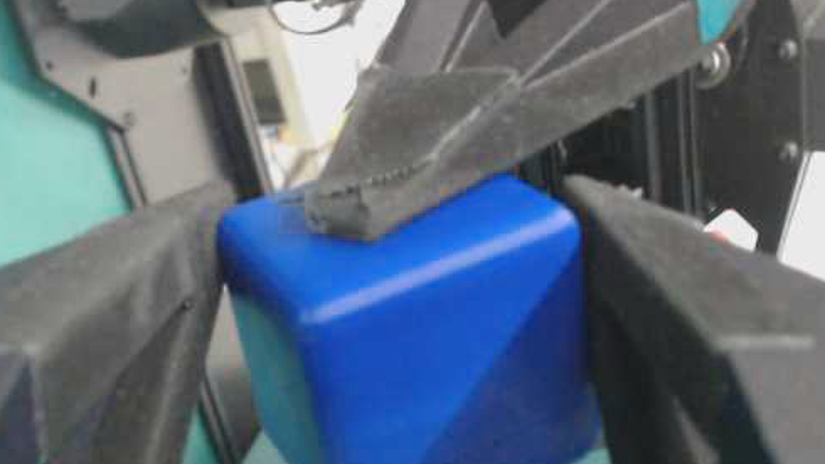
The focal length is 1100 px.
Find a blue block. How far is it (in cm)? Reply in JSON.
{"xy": [418, 355], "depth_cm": 12.2}
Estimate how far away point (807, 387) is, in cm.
8.4
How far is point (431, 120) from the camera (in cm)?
14.0
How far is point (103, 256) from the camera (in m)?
0.117
